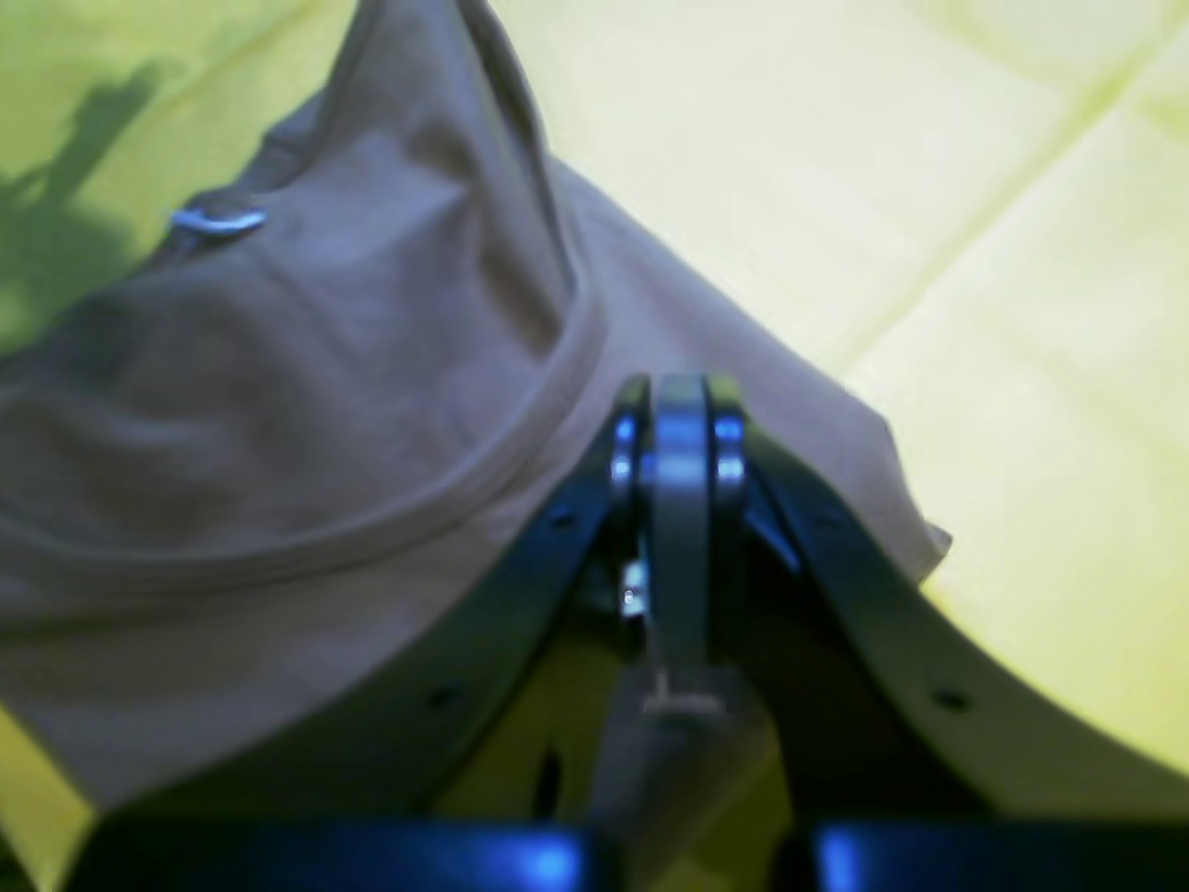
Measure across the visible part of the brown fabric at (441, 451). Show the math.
Real size ≈ 19.7 cm
Edge pixels: (57, 760), (678, 261)
Size in the image = sqrt((678 - 57)^2 + (760 - 261)^2) = 797 px
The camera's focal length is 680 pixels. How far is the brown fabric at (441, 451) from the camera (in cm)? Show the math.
Depth = focal length * real size / size in the image = 680 * 19.7 / 797 = 16.8 cm
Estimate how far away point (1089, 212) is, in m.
0.234
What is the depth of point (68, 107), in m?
0.219
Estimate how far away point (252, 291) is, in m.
0.173
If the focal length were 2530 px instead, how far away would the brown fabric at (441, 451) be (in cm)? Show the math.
Depth = focal length * real size / size in the image = 2530 * 19.7 / 797 = 62.5 cm
